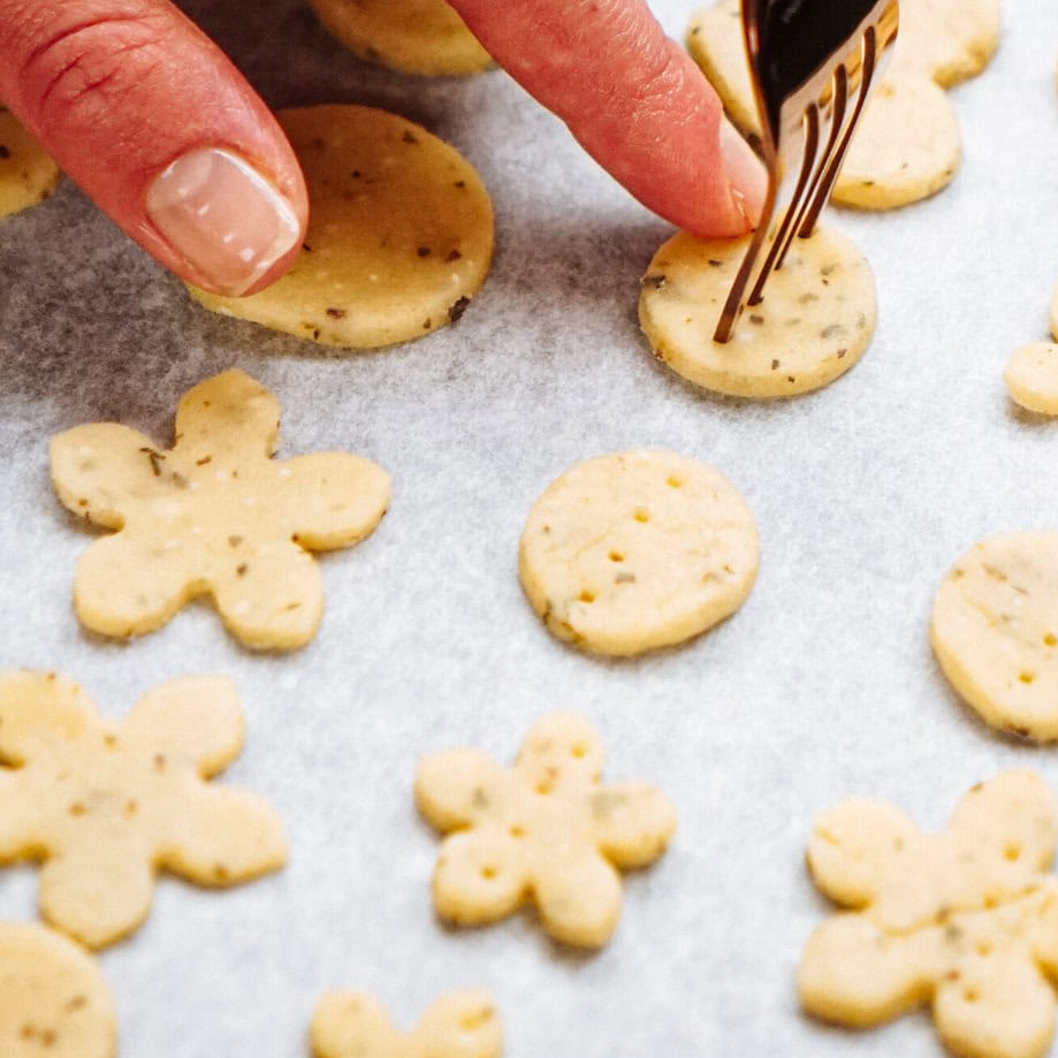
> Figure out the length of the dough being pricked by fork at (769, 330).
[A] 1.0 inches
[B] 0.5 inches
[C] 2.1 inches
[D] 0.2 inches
A
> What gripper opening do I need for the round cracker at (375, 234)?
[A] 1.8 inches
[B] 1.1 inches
B
